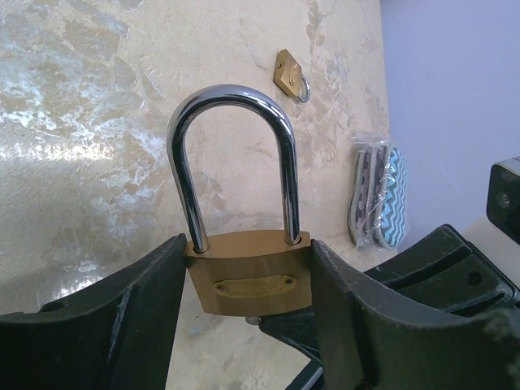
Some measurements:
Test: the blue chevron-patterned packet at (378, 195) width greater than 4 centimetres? Yes.
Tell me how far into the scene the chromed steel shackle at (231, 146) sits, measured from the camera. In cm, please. Approximately 26.0 centimetres.
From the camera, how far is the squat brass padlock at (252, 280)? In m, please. Maybe 0.136 metres.
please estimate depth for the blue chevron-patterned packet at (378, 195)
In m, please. It's 0.426 metres away.
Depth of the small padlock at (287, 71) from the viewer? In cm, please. 30.9 centimetres or so.
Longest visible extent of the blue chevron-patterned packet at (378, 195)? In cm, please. It comes to about 14.5 centimetres.
